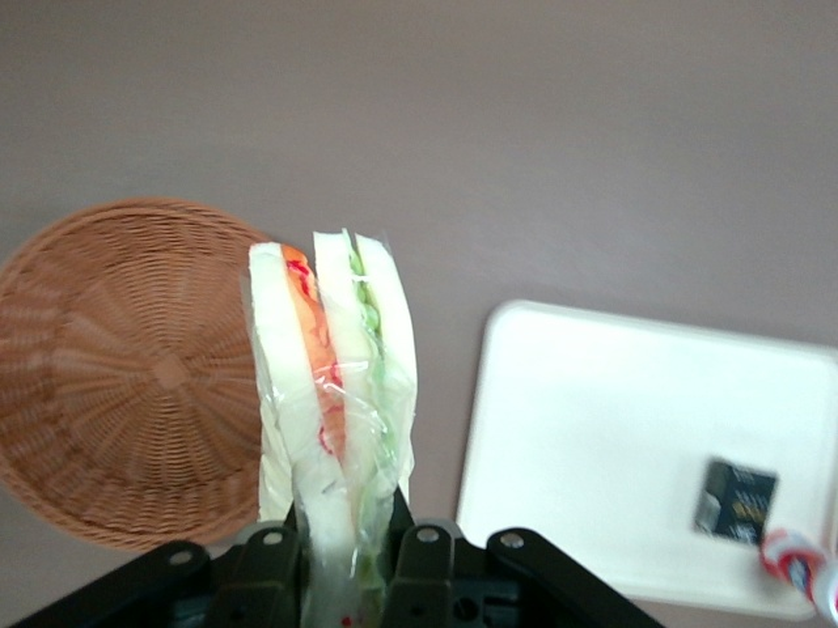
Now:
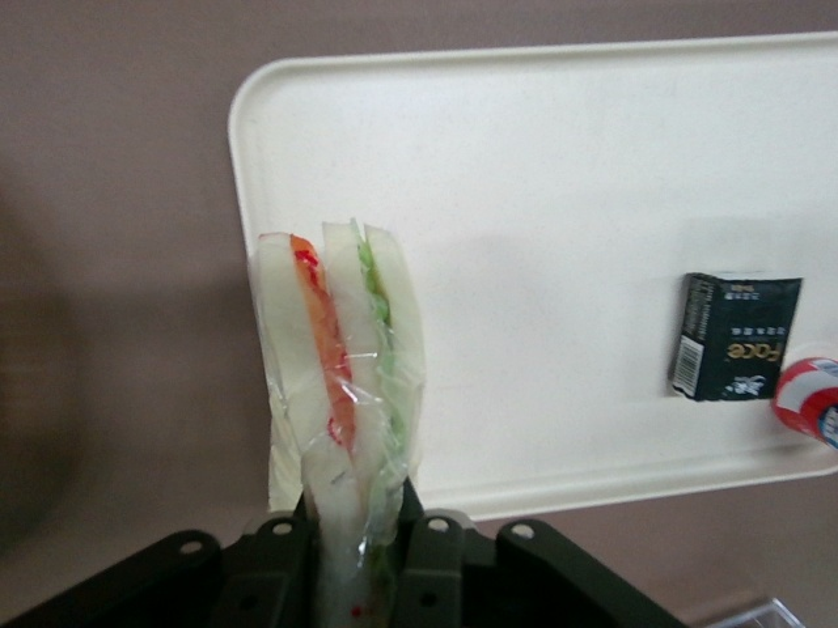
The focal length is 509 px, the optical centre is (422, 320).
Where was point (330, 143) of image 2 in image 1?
[533, 342]
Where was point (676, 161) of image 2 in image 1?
[711, 391]
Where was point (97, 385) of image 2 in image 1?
hidden
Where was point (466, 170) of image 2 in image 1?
[599, 371]
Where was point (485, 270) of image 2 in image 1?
[598, 427]
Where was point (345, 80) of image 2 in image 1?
[547, 314]
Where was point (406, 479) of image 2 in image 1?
on the gripper
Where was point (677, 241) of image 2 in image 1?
[708, 435]
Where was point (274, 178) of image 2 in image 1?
[499, 353]
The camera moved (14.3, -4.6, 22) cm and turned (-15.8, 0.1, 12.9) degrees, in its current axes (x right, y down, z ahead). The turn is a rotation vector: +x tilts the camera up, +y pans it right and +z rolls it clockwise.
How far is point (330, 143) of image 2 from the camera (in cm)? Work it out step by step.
Match in image 1: (533, 342)
Lens distortion: small
With the camera's turn undone = (533, 342) rotated by (15.8, -0.1, -12.9) degrees = (522, 174)
Parallax in x = 522 − 330 = 192 px
Pixels from centre = 522 − 422 = 100 px
Depth = (focal length × move right − pixels from centre × move ahead) ÷ parallax = (509 × 14.3 − 100 × 22) ÷ 192 = (7278.7 − 2200) ÷ 192 = 5078.7 ÷ 192 = 26.5 cm
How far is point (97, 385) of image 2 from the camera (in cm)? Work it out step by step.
Match in image 1: hidden, so can't triangulate
Depth ≈ 28.6 cm
